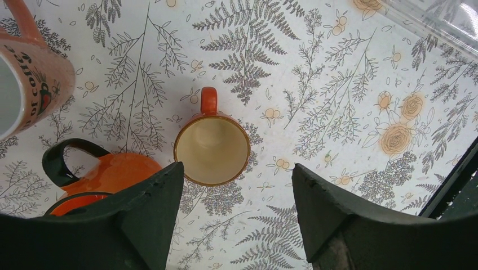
Would a small leftward step of the gripper, as seen by the wrist camera, shrink its side-to-side gap to the orange mug at (123, 169)?
Answer: Yes.
Judged from the camera's view, is the sentence 'the black handle at (58, 174) is not on the gripper's right' false or true?
Answer: True.
The black handle at (58, 174) lands on which side, right or left, if the image is flipped side-to-side?
Answer: Right.
